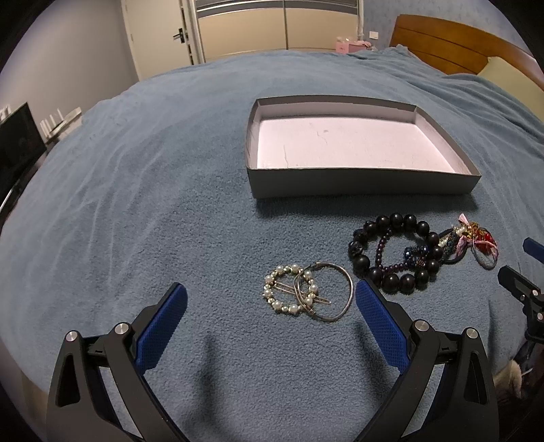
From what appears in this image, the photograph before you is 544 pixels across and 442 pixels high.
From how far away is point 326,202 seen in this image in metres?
0.197

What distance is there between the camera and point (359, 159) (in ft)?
0.754

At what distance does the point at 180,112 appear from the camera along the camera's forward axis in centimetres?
38.0

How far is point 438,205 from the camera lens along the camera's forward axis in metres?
0.187

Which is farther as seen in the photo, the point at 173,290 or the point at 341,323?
the point at 341,323

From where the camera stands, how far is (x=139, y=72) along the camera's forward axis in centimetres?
191.7

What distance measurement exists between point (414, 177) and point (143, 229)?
278 mm

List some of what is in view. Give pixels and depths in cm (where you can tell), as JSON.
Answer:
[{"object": "open grey box", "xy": [357, 178], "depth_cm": 17.5}, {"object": "purple bead strand", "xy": [384, 250]}, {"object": "pearl ring clip", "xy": [290, 288]}, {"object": "thin silver bangle", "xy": [324, 292]}]

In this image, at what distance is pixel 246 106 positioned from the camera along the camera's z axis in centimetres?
34.5

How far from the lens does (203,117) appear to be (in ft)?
1.095

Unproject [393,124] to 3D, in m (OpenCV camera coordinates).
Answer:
(0.208, -0.174, 0.285)

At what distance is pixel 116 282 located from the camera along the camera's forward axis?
0.156 m

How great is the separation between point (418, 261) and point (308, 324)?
0.109 metres

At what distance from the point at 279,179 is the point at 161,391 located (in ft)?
0.653

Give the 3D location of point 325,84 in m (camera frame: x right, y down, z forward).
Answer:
(0.136, -0.355, 0.429)

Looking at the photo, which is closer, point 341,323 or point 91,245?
point 341,323

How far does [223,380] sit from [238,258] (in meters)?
0.098

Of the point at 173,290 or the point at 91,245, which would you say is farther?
the point at 91,245
